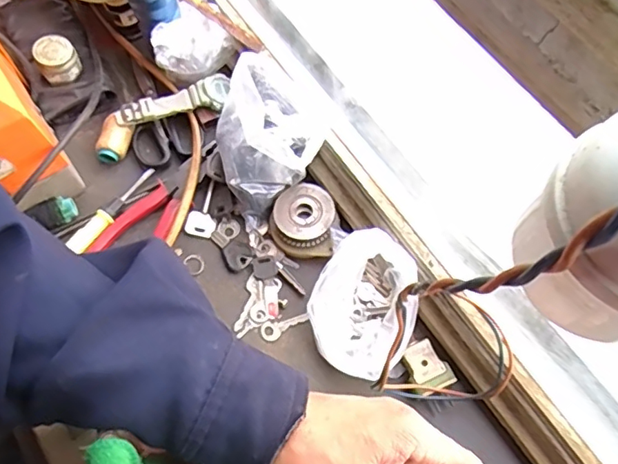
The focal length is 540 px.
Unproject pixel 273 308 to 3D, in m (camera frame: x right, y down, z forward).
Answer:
(-0.032, 0.068, 0.483)

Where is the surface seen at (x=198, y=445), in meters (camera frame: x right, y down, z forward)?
(-0.056, 0.107, 0.272)

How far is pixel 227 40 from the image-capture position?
0.535 m

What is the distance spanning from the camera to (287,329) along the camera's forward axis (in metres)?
0.479

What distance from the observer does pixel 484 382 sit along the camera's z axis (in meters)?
0.431

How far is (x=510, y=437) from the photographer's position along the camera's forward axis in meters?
0.438

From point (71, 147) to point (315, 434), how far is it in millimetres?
385

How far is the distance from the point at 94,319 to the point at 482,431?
0.328 meters

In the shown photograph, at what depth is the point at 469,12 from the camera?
22.1 cm

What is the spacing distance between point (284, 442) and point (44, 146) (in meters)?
0.325

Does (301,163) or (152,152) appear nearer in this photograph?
(301,163)

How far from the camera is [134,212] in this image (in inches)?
19.92

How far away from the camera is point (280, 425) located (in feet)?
0.897

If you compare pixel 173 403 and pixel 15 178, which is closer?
pixel 173 403

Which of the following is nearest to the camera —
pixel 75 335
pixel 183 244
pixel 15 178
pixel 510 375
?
pixel 75 335

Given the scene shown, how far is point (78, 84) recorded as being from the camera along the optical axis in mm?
536

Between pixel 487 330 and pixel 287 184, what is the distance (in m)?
0.210

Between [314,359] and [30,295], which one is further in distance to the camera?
[314,359]

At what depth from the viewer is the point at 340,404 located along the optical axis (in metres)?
0.295

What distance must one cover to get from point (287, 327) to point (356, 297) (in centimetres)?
6.7

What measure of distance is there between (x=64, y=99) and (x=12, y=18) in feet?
0.404

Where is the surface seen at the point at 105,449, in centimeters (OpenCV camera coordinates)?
(-9.5, 10.2, 25.3)

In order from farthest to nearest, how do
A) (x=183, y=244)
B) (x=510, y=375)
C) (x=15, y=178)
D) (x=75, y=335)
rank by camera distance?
(x=183, y=244) > (x=15, y=178) > (x=510, y=375) > (x=75, y=335)
